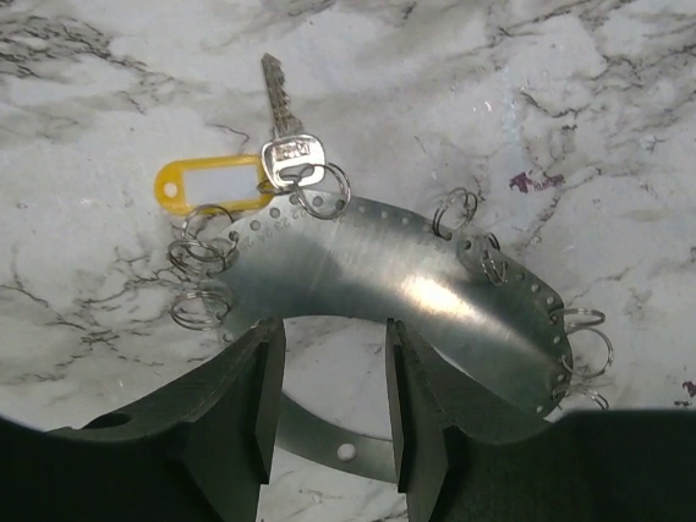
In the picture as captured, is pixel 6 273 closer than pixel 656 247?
Yes

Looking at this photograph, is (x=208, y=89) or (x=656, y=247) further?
(x=656, y=247)

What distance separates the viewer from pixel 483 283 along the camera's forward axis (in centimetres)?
21.3

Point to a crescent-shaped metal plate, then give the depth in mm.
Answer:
(365, 270), 207 mm

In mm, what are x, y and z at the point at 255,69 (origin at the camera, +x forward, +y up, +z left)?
(193, 77, 37)

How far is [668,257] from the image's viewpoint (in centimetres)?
21.9

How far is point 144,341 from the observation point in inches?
7.96

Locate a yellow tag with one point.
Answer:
(212, 185)

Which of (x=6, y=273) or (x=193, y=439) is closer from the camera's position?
(x=193, y=439)

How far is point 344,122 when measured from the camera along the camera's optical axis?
19.9cm

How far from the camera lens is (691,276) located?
8.72 inches

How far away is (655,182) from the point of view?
21.4 cm

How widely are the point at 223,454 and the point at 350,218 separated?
0.420 ft

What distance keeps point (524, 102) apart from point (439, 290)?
0.089 metres

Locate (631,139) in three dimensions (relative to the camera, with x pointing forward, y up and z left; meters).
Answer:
(0.211, 0.054, -0.127)

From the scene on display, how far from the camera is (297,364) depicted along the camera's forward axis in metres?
0.209

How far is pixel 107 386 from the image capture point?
7.99 inches

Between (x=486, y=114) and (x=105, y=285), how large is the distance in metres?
0.174

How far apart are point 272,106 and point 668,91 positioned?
0.174m
